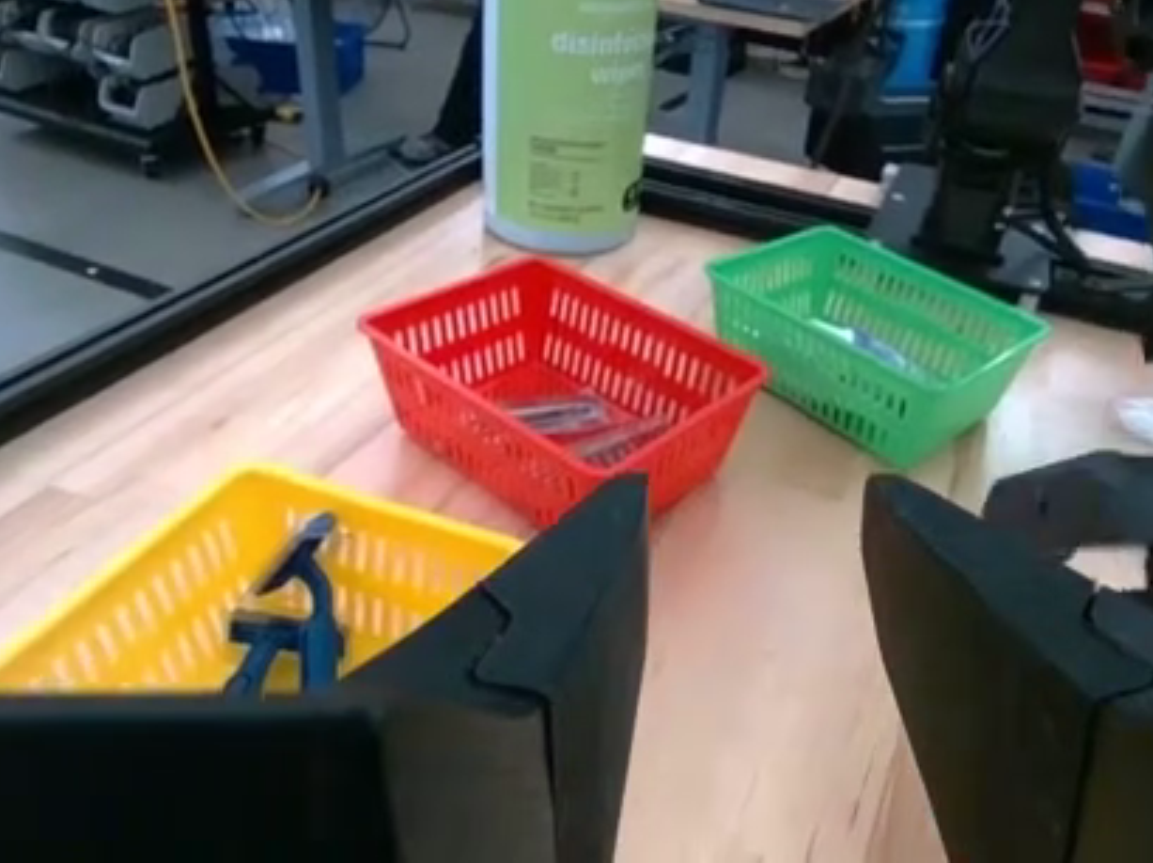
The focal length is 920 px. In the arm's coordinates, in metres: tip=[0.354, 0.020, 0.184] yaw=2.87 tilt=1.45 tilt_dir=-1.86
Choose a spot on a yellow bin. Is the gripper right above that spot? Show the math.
Yellow bin: pixel (136, 635)
Where the gripper would land: below the picture
Offset right in the picture ≈ -0.152 m
Offset up in the picture ≈ 0.117 m
Picture right, in the arm's axes = (cos(yaw), sin(yaw)) = (cos(2.87), sin(2.87)) = (-0.963, 0.268)
Picture up, in the arm's axes = (-sin(yaw), cos(yaw)) = (-0.268, -0.963)
Move = offset right × picture right + offset up × picture up = -0.152 × (-0.963, 0.268) + 0.117 × (-0.268, -0.963) = (0.115, -0.153) m
Goal = tip + move = (0.354, 0.020) + (0.115, -0.153) = (0.469, -0.133) m
Length of the move = √(0.115² + (-0.153)²) = 0.191 m
Lined up (within 0.02 m)? 0.191 ≥ 0.02, so no
